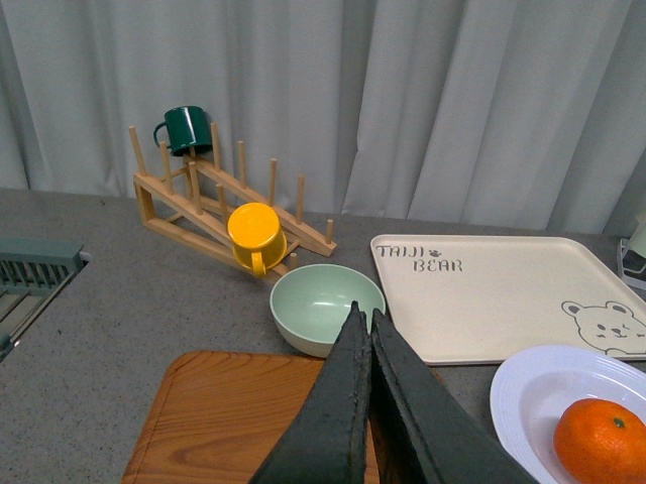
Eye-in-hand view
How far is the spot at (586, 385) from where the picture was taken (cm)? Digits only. 43.9
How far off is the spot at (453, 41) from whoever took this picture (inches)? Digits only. 23.8
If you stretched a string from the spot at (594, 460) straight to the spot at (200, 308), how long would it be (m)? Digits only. 0.445
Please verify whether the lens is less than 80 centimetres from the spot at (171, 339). Yep.
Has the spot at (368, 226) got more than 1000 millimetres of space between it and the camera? Nope.
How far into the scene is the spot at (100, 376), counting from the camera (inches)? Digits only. 16.9
